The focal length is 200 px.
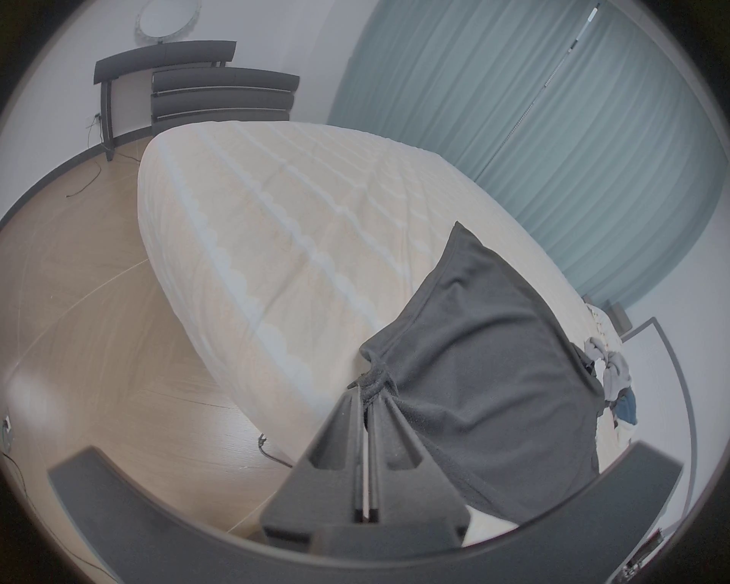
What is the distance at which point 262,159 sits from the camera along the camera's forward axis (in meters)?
0.24

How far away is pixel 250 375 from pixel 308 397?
0.147 feet

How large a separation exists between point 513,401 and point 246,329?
0.876 feet

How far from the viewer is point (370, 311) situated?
171mm

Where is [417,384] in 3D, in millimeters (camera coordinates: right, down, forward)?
(43, 73, 146)

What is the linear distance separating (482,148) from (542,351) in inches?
61.31

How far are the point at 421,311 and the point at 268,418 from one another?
0.531 ft

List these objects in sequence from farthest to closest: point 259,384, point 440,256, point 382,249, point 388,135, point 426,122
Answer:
point 388,135 → point 426,122 → point 440,256 → point 382,249 → point 259,384

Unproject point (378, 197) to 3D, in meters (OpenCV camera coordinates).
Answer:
(0.024, -0.153, 0.300)

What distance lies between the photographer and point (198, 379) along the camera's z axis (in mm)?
385

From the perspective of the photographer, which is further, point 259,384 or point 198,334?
point 198,334

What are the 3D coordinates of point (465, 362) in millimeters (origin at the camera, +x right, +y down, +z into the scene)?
(103, 71, 179)

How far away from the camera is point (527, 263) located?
50.9 centimetres

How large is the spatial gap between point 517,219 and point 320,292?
1.69m

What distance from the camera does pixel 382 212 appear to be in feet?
0.91

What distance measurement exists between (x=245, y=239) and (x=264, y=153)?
0.684 ft

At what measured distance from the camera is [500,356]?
0.655 ft

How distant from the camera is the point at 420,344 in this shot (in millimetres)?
163

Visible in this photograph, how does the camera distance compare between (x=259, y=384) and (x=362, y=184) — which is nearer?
(x=259, y=384)

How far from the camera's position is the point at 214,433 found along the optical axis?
0.34 meters

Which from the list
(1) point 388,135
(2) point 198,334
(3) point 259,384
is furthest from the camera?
(1) point 388,135

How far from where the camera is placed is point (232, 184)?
18.9 cm

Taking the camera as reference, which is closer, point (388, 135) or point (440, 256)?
point (440, 256)
